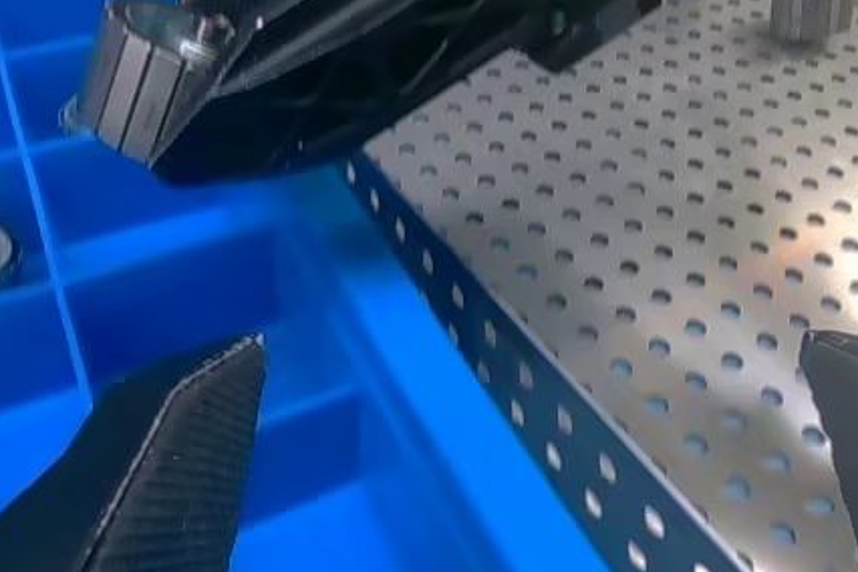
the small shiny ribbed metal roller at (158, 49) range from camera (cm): 12
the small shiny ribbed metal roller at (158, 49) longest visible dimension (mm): 27
